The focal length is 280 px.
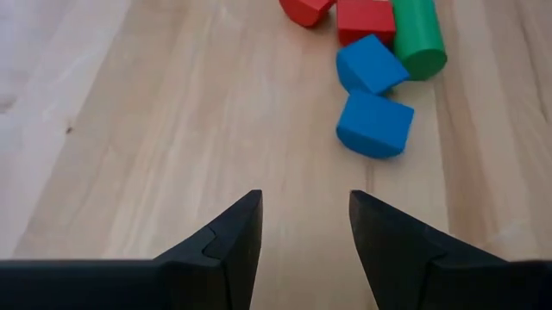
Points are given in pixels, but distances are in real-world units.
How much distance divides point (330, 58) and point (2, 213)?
22.1 centimetres

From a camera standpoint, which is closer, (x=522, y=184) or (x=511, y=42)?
(x=522, y=184)

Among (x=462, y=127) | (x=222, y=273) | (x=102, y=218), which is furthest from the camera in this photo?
(x=462, y=127)

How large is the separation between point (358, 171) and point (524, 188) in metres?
0.098

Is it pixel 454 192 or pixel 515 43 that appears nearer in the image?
pixel 454 192

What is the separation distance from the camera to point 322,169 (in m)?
0.167

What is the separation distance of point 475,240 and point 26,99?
0.289 metres

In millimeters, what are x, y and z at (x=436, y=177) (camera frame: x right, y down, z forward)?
(94, 12, 165)

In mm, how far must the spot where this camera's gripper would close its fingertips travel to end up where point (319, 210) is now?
51

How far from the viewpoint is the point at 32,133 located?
0.569ft

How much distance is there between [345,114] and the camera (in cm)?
15.9

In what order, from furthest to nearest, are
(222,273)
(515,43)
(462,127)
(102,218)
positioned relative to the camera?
(515,43), (462,127), (102,218), (222,273)

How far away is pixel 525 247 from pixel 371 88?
121 millimetres

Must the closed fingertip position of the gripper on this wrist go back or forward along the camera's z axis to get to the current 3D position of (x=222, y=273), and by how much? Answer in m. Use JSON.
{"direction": "back", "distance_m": 0.052}

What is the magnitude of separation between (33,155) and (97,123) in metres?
0.040

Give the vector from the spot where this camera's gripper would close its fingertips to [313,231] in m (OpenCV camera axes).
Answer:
(0.009, 0.021, 0.043)

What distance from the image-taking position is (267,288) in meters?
0.142

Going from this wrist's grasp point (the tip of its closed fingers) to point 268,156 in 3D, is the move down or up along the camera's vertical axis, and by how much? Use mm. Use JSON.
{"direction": "up", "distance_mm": 20}

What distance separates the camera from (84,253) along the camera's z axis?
0.147 meters

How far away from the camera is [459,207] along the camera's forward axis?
15.8 cm

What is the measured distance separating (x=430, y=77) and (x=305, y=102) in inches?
3.56

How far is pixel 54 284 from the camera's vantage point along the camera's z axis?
0.116ft

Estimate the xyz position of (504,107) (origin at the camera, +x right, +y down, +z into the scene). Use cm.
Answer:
(15.1, -3.4, 18.4)

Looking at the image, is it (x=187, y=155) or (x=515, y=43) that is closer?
(x=187, y=155)

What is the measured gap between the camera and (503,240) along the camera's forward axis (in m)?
0.151

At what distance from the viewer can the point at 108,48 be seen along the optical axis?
0.658ft

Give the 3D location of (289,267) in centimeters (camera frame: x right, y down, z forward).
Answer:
(0.6, 5.7, 14.5)
